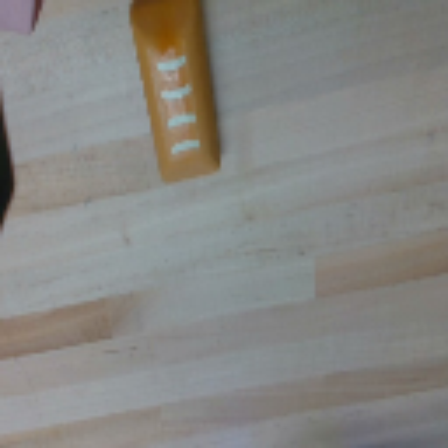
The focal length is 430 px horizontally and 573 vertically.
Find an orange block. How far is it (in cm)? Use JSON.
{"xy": [169, 36], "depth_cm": 29.5}
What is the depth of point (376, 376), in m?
0.43
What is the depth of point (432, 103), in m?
0.34
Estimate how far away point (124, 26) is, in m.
0.31
